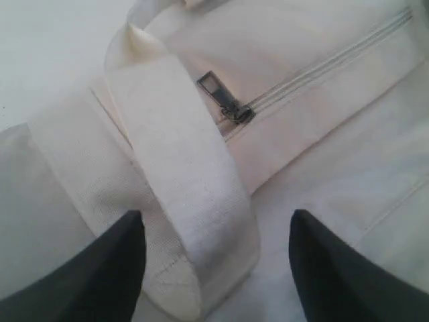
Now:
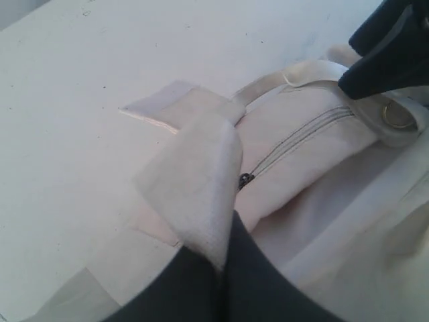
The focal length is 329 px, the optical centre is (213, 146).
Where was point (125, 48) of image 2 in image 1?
out of view
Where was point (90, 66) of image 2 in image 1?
out of view
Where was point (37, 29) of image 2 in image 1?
out of view
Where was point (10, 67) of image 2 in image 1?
out of view
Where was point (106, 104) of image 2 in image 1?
out of view
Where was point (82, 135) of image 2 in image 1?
out of view
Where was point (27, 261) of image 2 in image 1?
out of view
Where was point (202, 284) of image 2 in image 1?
on the gripper
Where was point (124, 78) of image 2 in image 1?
out of view
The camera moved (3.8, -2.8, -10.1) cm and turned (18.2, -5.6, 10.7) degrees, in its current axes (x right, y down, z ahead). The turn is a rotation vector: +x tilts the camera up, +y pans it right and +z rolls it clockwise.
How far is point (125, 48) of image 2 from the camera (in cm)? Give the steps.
Match in image 1: out of view, so can't triangulate
Depth by eye ≈ 40.5 cm
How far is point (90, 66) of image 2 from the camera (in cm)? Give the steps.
Match in image 1: out of view, so can't triangulate
Depth by eye ≈ 38.9 cm
